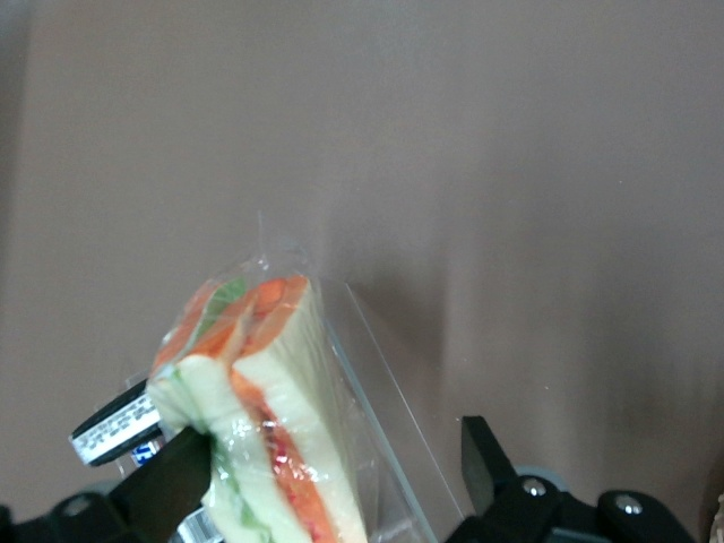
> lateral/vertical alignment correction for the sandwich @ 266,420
left by 2.0 centimeters, up by 1.2 centimeters
